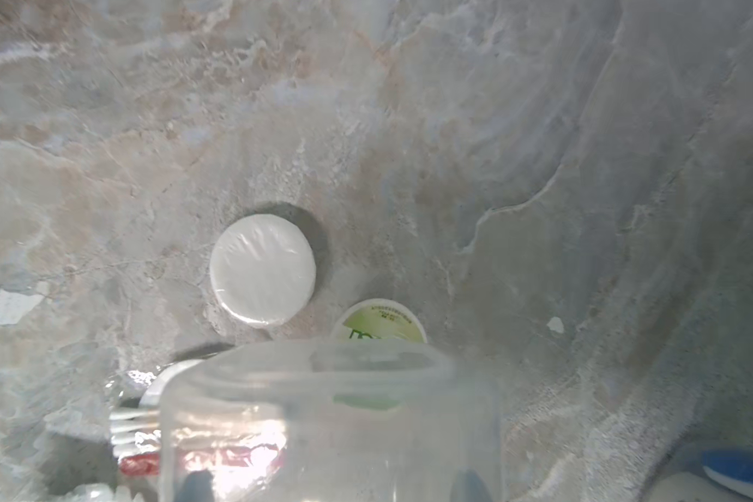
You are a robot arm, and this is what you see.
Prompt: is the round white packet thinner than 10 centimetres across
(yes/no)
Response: Yes

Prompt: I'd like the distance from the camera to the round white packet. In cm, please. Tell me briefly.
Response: Approximately 16.7 centimetres.

